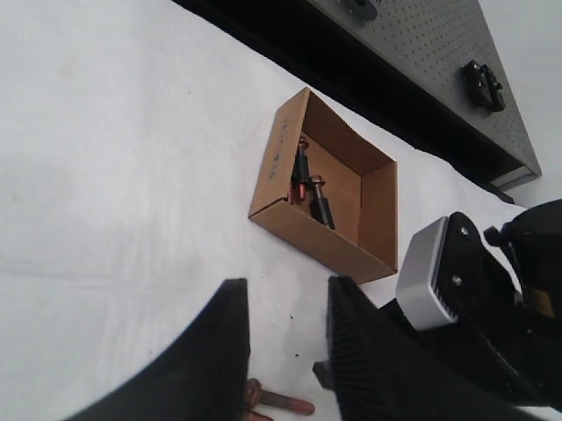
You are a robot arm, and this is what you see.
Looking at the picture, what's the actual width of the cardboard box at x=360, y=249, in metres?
0.159
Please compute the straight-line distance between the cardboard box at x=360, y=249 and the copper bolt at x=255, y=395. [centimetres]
15.6
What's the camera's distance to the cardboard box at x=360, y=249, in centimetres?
39.6
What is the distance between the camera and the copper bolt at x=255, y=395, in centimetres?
30.6
